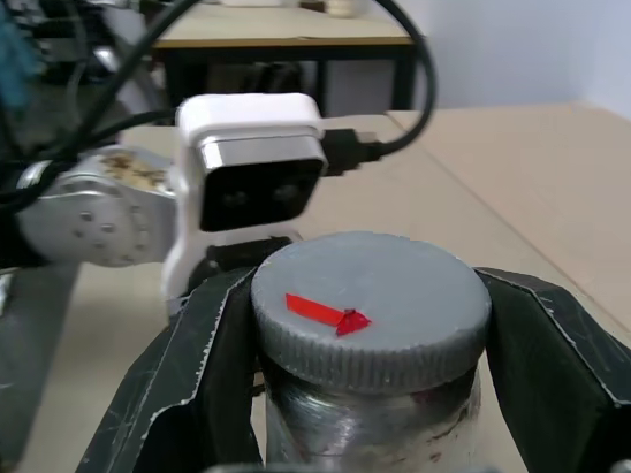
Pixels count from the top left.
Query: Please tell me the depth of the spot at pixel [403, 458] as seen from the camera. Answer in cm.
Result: Estimated at 8.2cm.
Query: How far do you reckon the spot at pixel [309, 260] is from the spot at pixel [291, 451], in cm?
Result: About 3.9cm apart.
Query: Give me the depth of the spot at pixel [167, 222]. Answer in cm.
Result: Close to 23.8cm.
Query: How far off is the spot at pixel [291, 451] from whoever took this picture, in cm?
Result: It's roughly 9.0cm from the lens.
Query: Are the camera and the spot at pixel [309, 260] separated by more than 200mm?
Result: no
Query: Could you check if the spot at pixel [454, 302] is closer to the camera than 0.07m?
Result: no
